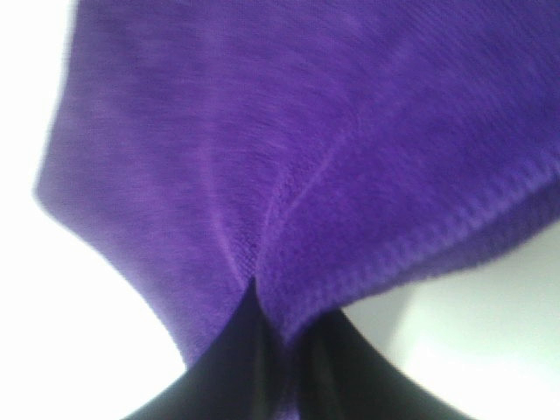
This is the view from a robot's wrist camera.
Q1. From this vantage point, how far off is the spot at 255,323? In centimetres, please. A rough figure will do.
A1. 9

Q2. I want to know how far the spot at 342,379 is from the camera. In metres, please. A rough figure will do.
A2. 0.07

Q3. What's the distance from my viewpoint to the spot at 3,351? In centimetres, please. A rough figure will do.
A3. 28

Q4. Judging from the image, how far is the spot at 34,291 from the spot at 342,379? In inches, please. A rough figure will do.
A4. 9

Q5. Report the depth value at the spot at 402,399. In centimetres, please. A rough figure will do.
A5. 6

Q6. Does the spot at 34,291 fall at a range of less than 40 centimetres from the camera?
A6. Yep

